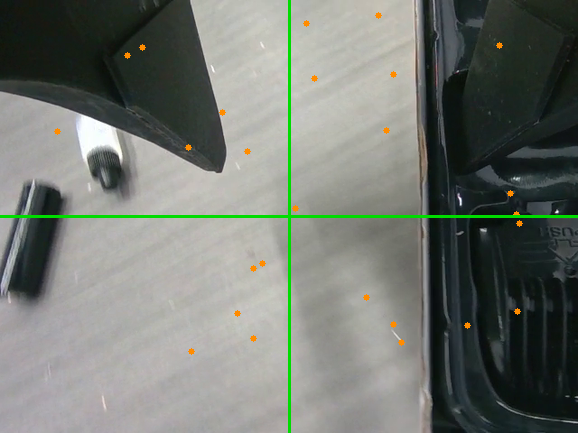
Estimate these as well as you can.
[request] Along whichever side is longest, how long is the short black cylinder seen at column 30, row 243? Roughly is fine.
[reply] 66 millimeters.
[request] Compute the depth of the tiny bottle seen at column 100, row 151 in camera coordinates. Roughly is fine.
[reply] 219 millimeters.
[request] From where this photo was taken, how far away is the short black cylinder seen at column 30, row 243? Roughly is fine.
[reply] 211 millimeters.
